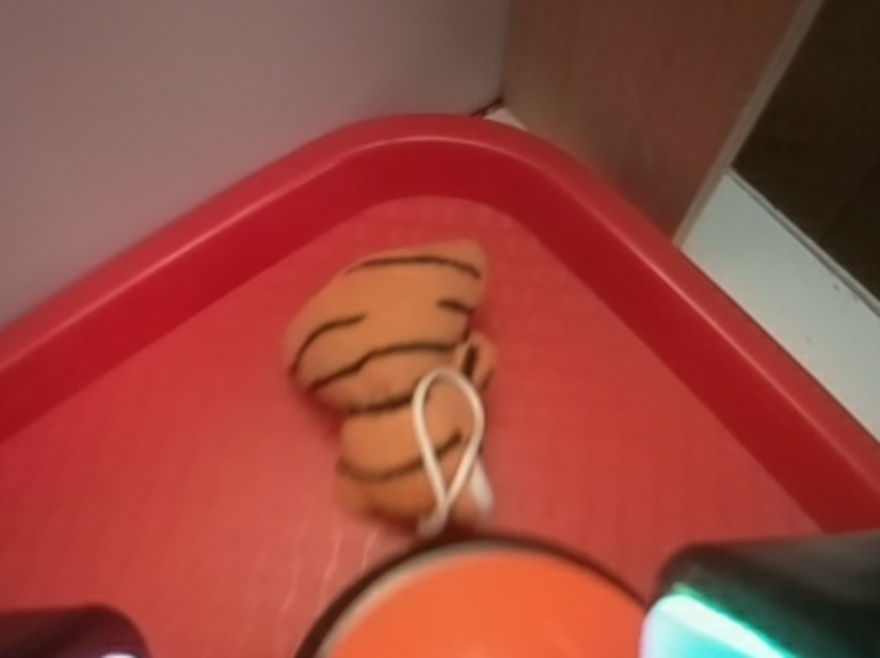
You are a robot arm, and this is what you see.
Operator: Estimate depth: the striped plush toy.
Robot: 5 inches
Operator: What's the real length of the striped plush toy, longest dimension?
Robot: 2 inches
